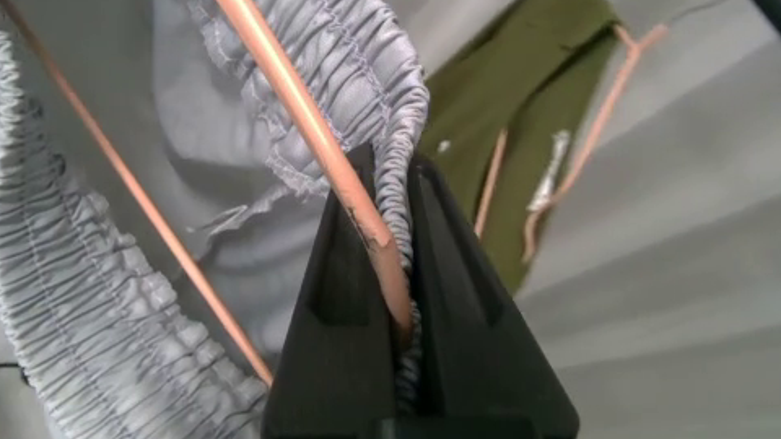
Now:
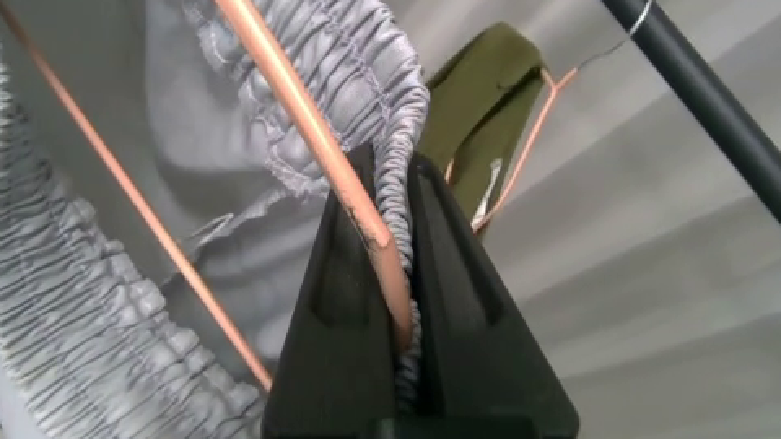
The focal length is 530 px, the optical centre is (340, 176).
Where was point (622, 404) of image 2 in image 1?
[669, 390]
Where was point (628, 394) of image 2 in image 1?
[677, 381]
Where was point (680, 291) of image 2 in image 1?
[743, 277]
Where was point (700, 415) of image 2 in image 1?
[757, 408]
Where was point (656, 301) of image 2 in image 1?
[714, 286]
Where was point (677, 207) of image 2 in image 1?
[746, 186]
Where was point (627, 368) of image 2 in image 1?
[677, 354]
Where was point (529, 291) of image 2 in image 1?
[573, 270]
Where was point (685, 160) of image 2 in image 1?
[759, 134]
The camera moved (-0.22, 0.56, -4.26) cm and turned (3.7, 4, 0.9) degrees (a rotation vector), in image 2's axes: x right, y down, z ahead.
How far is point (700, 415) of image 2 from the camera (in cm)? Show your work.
In image 1: (757, 408)
Lens distortion: too large to triangulate
Estimated depth: about 95.9 cm
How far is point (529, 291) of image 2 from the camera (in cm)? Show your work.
In image 1: (573, 270)
Lens distortion: small
Without the rotation = (573, 270) rotated by (-3.7, -4, -0.9) degrees = (534, 299)
Parallax in y = 299 - 291 = 8 px, too small to triangulate
Estimated depth: about 115.9 cm
